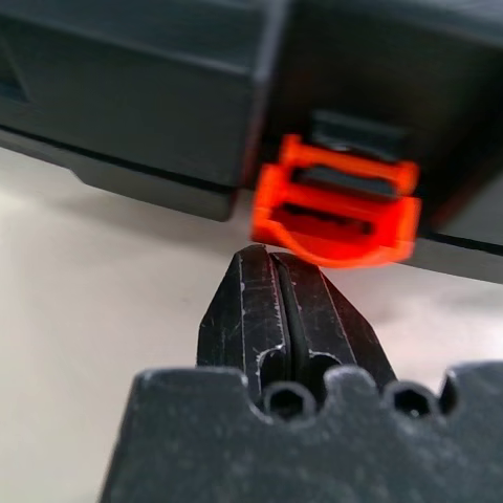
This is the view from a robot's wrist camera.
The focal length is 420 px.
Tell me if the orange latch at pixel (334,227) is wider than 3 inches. No.
